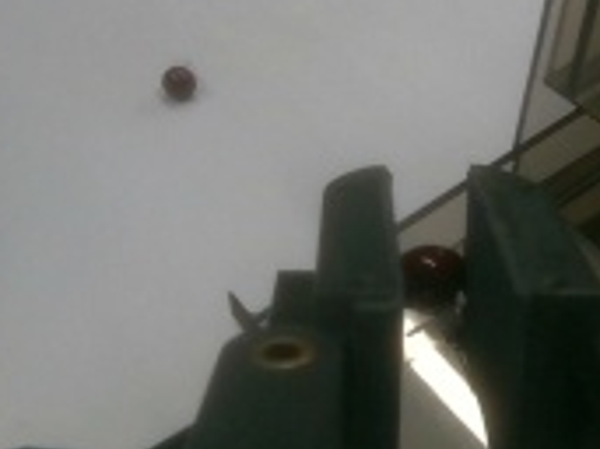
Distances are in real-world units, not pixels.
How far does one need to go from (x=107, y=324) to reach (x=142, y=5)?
151 millimetres

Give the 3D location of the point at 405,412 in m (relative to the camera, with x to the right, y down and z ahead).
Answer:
(0.026, 0.046, 0.188)

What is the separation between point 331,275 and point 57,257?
0.541ft

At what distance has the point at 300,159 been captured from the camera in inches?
9.73

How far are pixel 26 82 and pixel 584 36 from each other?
0.672 feet

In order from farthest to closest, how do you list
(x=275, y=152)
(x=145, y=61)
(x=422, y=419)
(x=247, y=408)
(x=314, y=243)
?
(x=145, y=61)
(x=275, y=152)
(x=314, y=243)
(x=422, y=419)
(x=247, y=408)

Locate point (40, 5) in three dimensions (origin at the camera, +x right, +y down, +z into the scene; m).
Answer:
(-0.103, -0.088, 0.308)

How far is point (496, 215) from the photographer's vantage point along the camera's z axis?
0.272 ft

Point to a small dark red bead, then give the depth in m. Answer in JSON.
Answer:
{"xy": [426, 271], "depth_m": 0.094}

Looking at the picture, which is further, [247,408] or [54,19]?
[54,19]

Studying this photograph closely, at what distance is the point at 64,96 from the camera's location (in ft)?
0.89

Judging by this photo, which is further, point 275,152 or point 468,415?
point 275,152

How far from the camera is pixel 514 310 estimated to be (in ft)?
0.24

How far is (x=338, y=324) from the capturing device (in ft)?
0.24

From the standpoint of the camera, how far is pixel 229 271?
0.22m

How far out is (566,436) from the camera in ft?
0.24

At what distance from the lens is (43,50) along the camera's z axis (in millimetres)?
289

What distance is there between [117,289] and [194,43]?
0.372 ft
